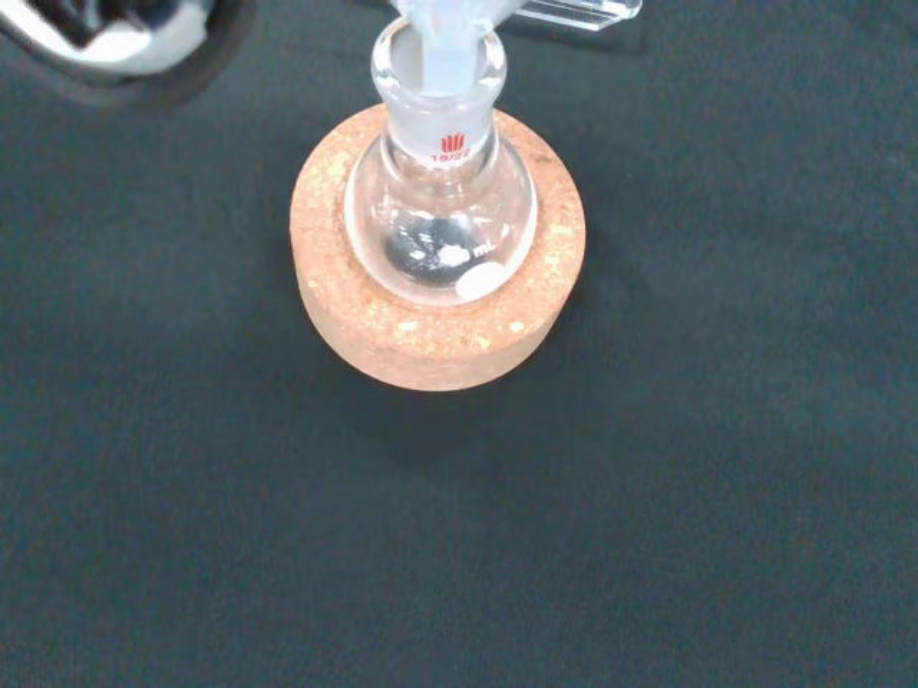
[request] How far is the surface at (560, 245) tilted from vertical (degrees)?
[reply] 80
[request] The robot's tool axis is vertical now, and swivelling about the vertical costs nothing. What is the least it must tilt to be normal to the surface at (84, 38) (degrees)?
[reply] 5
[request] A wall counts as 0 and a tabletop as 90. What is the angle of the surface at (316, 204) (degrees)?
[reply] 78
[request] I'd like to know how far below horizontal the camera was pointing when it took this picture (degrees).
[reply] 68
